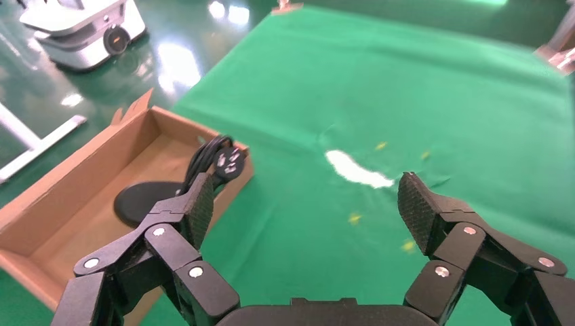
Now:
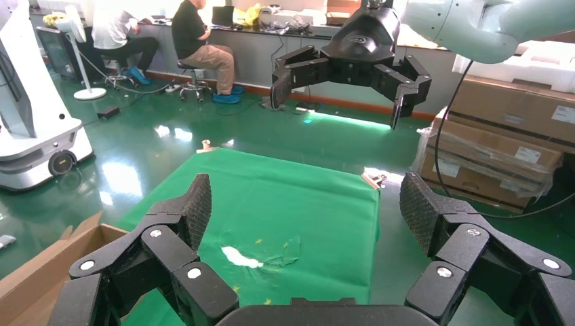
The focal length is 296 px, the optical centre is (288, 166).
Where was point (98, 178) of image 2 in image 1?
[155, 59]
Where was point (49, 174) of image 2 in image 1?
[107, 54]
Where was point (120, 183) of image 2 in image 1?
[176, 65]
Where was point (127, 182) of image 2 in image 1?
[183, 65]
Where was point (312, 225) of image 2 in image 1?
[463, 126]
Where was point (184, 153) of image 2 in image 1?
[242, 30]
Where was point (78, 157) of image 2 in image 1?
[131, 36]
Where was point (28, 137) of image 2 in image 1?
[76, 9]
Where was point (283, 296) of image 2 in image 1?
hidden
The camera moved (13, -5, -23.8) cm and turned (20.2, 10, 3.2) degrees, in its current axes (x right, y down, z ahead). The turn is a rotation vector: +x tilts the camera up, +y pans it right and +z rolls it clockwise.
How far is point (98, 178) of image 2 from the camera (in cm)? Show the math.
In image 1: (155, 59)
Lens distortion: small
Corrected for the turn = (155, 59) rotated by (-20.2, -10, -3.2) degrees = (94, 172)
Disparity in y = 172 - 178 = -6 px, too small to triangulate
Estimated depth ≈ 215.2 cm
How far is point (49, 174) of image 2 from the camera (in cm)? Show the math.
In image 1: (107, 54)
Lens distortion: small
Corrected for the turn = (107, 54) rotated by (-20.2, -10, -3.2) degrees = (39, 169)
Disparity in x = 39 - 49 = -10 px
Pixels from centre = 39 - 288 = -249 px
Depth = (focal length · move right - pixels from centre · move ahead) / disparity = (296 · 13 - (-249) · (-23.8)) / (-10) = (3848 - 5926.2) / (-10) = -2078.2 / (-10) = 207.8 cm
